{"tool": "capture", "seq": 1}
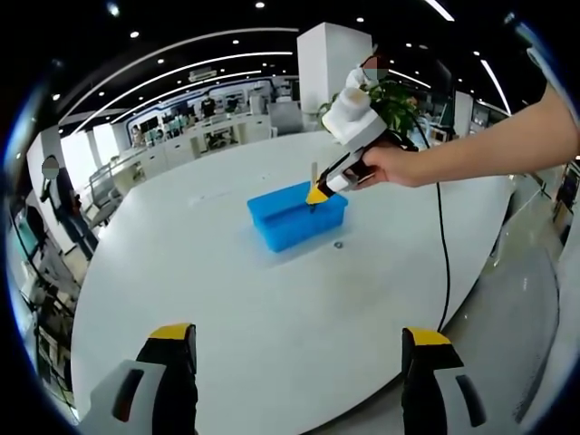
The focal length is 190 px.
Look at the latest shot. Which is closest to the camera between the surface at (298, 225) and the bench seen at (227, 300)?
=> The bench seen at (227, 300)
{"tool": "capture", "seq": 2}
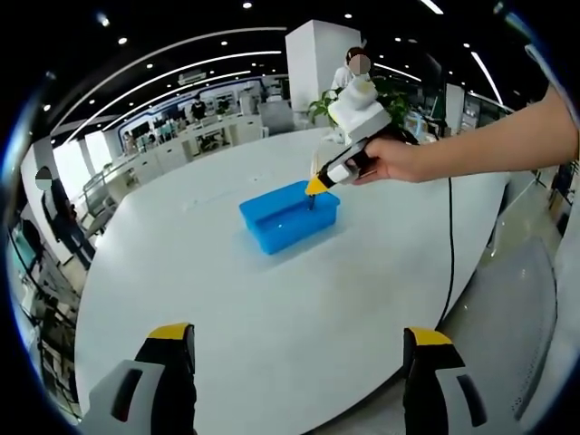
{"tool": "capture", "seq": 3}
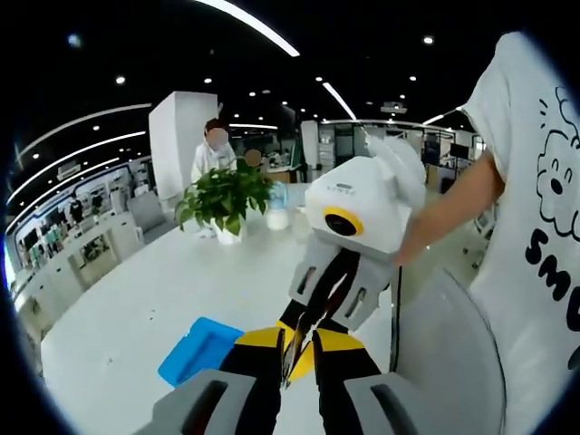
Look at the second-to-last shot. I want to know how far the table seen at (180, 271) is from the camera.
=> 324 millimeters
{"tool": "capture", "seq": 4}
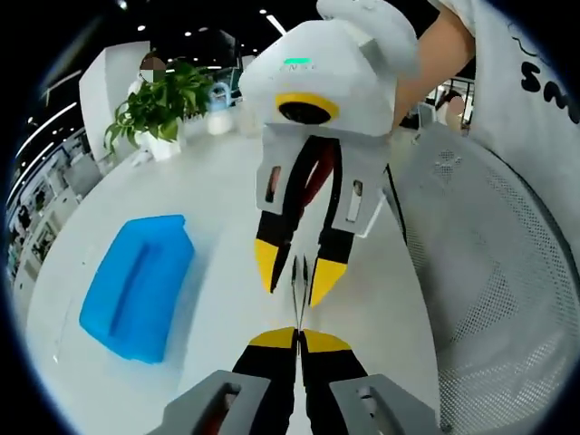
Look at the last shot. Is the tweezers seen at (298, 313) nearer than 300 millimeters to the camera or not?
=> Yes
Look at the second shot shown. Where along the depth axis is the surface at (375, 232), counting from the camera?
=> 365 millimeters
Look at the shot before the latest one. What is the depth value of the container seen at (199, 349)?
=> 319 millimeters
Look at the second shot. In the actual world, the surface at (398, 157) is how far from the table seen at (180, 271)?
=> 424 millimeters
